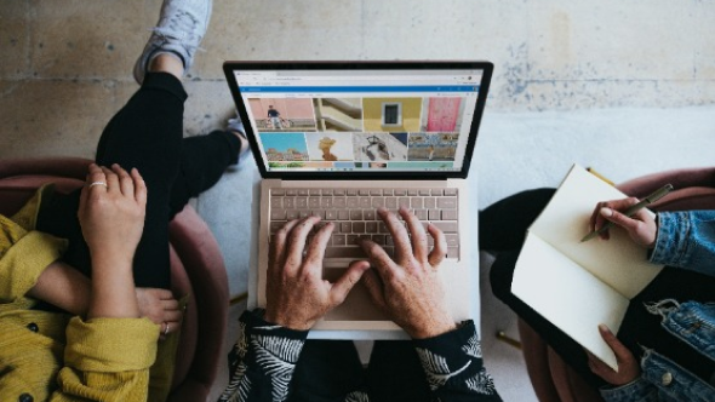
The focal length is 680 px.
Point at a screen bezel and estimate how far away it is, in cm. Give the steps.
Location: (361, 65)
Edges: (238, 112), (480, 119)
Apparent size = √((480 − 238)² + (119 − 112)²) = 242 px
Actual size ≈ 29.3 cm
Distance from the camera = focal length × actual size / apparent size = 680 × 29.3 / 242 = 82.3 cm
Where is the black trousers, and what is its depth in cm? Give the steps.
Location: (159, 170)
Edges: (89, 274), (186, 95)
Apparent size = √((186 − 89)² + (274 − 95)²) = 204 px
Actual size ≈ 32.6 cm
Distance from the camera = focal length × actual size / apparent size = 680 × 32.6 / 204 = 108.7 cm
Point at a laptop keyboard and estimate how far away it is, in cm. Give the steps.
Location: (365, 214)
Edges: (270, 210), (457, 217)
Apparent size = √((457 − 270)² + (217 − 210)²) = 187 px
Actual size ≈ 27.4 cm
Distance from the camera = focal length × actual size / apparent size = 680 × 27.4 / 187 = 99.6 cm
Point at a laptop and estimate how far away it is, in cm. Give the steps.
Location: (364, 164)
Edges: (310, 62), (458, 321)
Apparent size = √((458 − 310)² + (321 − 62)²) = 298 px
Actual size ≈ 41.3 cm
Distance from the camera = focal length × actual size / apparent size = 680 × 41.3 / 298 = 94.2 cm
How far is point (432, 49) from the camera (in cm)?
148.6
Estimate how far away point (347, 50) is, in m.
1.500
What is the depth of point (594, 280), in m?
1.046
